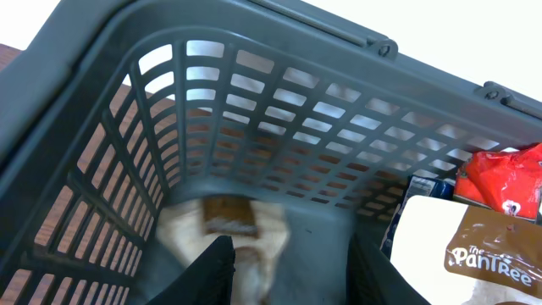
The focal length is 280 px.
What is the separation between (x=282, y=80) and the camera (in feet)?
0.699

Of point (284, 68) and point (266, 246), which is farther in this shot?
point (266, 246)

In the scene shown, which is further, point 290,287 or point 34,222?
point 290,287

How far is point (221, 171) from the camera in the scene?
0.336 meters

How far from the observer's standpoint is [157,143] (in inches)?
9.12

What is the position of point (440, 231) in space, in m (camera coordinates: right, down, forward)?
(0.140, 0.066, 0.228)

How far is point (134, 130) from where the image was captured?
18.8 cm

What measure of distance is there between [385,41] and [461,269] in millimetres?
198

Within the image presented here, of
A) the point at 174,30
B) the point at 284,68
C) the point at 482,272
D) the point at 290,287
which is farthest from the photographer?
the point at 290,287

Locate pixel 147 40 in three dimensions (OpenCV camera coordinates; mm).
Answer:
(-73, -65, 159)

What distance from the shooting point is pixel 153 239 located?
30.2 cm

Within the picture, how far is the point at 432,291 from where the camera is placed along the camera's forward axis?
23.1cm

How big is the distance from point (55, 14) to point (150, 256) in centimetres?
25.3

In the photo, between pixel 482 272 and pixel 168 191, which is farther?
pixel 168 191

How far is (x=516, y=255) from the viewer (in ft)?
0.707

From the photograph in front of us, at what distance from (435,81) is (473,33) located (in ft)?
0.382

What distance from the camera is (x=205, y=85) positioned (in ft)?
0.715

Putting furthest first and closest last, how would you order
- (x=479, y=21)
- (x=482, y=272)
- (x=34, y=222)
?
(x=479, y=21), (x=482, y=272), (x=34, y=222)

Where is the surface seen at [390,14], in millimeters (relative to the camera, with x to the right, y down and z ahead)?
(110, -129, 256)

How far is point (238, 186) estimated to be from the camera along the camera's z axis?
0.358 meters

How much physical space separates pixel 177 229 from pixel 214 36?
22.9 centimetres

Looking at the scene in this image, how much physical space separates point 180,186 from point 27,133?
235 mm

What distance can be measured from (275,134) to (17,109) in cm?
19.7
